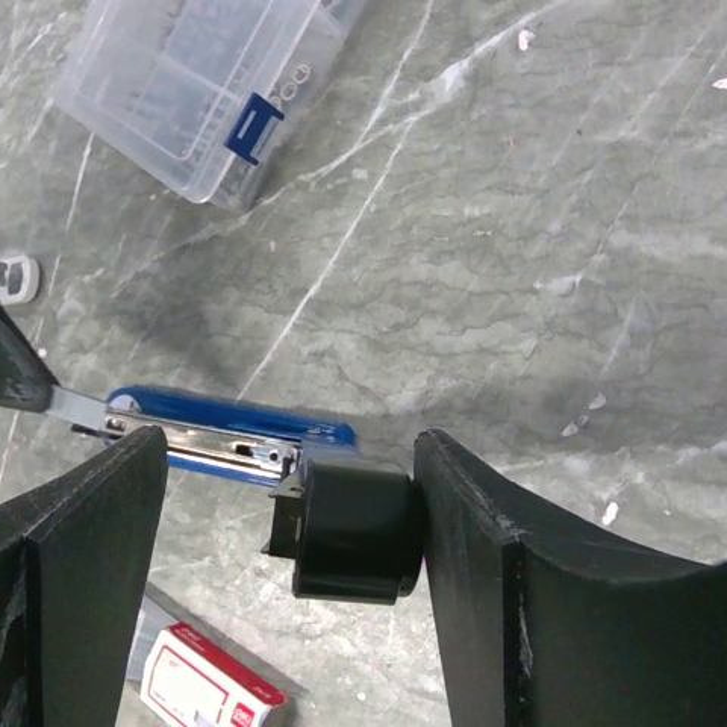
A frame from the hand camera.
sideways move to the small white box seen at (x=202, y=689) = 4.4 centimetres left
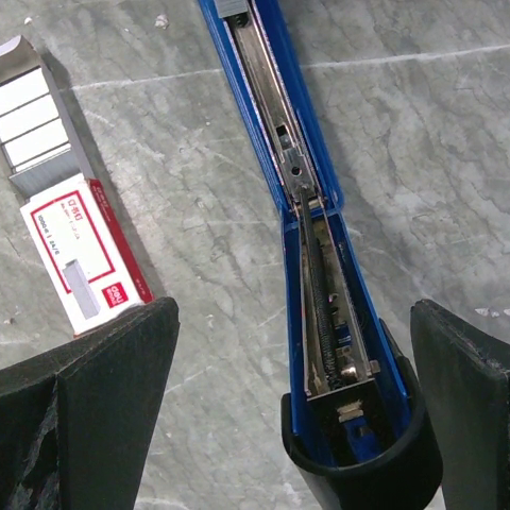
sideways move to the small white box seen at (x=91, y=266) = 9.8 centimetres left
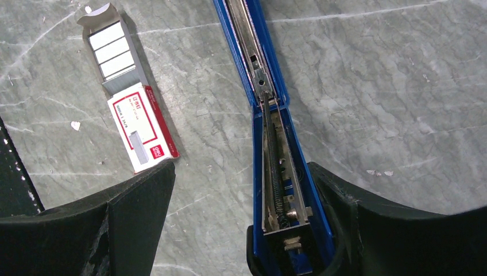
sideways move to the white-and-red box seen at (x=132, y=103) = 9.1 centimetres left
